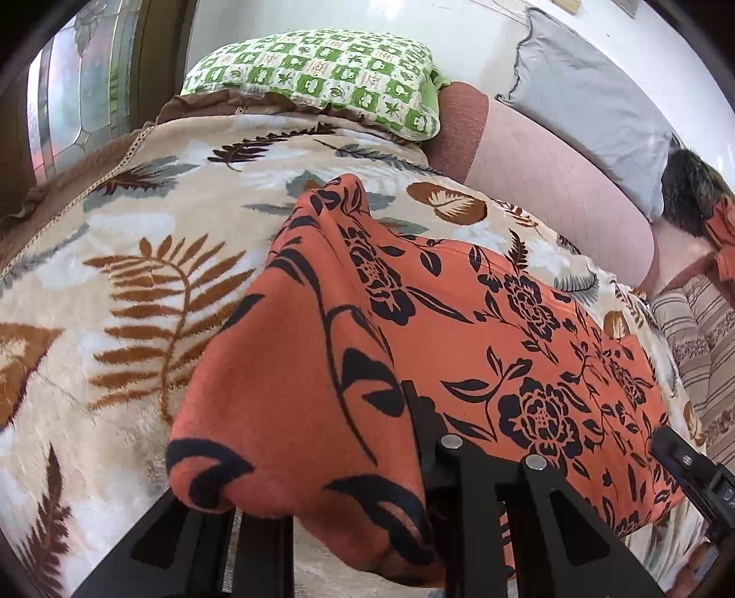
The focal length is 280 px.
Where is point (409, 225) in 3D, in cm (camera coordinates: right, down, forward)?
(4.7, -9.9, 29.2)

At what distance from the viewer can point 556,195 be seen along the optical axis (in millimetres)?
463

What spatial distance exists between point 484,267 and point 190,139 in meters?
0.404

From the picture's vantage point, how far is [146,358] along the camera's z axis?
0.115m

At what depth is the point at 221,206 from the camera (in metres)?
0.219

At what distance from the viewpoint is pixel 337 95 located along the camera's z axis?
35.1 cm

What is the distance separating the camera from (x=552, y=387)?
0.541 feet

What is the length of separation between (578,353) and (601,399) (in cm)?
5.5

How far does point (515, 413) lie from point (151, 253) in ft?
0.896

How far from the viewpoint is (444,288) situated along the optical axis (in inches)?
8.18

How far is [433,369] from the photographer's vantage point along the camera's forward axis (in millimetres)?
150

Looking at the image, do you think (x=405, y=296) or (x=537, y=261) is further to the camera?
(x=537, y=261)

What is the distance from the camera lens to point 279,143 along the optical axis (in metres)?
0.324

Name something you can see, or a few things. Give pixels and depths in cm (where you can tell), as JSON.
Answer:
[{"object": "leaf-patterned blanket", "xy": [120, 276]}, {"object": "green checked pillow", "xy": [322, 74]}, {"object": "orange garment", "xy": [460, 350], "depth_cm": 16.6}]

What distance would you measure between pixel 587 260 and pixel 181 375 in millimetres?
669

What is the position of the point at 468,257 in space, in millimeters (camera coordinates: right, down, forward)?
(92, -53, 239)

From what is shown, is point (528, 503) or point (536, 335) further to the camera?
point (536, 335)

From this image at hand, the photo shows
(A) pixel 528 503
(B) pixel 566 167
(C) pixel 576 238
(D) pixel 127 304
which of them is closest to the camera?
(A) pixel 528 503
